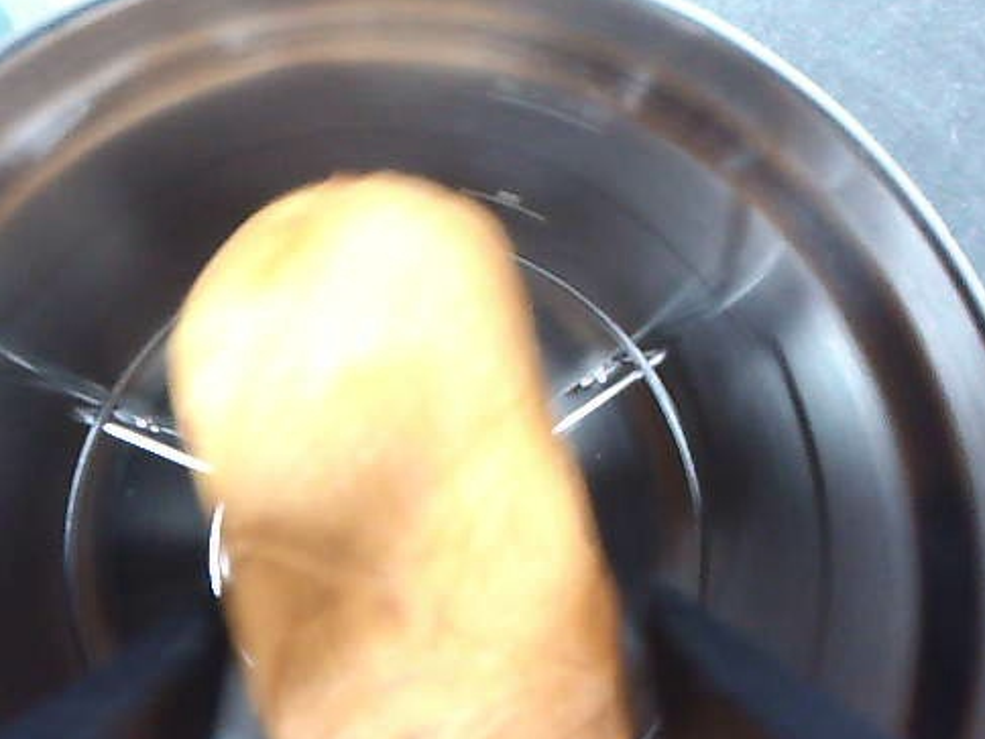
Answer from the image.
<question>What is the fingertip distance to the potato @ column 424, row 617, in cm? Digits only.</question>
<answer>1.4</answer>
